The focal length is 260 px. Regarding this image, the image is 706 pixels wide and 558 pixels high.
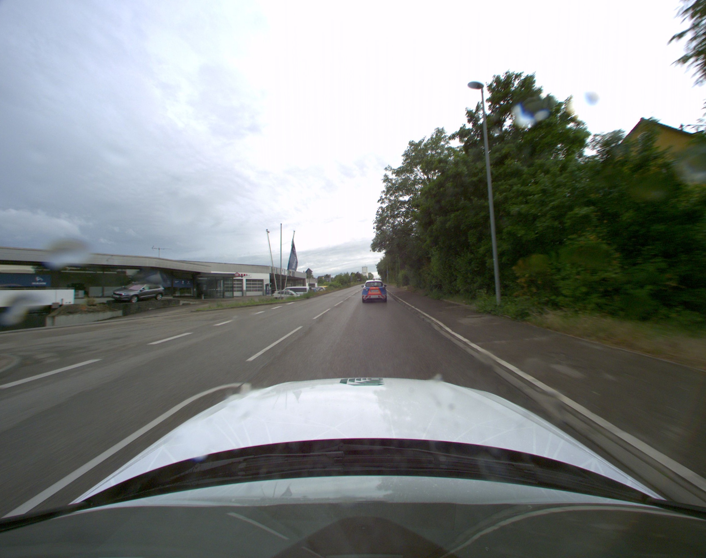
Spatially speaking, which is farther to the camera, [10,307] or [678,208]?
[10,307]

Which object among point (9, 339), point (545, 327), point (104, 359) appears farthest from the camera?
point (9, 339)

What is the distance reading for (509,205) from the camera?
9.98m

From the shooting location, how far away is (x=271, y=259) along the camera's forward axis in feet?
83.9

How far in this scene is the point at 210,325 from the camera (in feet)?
32.7

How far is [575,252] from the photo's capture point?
24.8 ft

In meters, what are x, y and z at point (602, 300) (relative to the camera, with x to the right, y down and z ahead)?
(6.26, 0.58, 6.77)

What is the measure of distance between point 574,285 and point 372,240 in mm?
19011

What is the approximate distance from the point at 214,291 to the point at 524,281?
4443 centimetres

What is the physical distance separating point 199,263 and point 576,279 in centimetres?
4572

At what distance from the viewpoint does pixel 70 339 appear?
8523 mm

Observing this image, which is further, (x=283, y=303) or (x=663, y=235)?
(x=283, y=303)

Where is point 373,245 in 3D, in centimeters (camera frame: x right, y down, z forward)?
(136, -281, 2348)

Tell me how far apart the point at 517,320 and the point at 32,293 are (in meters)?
33.5

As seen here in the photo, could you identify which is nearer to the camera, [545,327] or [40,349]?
[545,327]

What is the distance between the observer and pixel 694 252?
6.80 meters

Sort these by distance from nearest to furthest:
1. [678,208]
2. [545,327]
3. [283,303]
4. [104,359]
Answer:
[104,359], [545,327], [678,208], [283,303]

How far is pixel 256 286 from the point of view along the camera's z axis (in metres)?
48.6

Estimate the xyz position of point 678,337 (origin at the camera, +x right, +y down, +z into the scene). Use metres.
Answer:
(5.66, 1.04, 4.66)

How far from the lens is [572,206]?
27.5 ft

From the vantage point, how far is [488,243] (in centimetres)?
1078

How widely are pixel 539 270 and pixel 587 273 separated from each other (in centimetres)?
111

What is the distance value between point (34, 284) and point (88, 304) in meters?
4.52
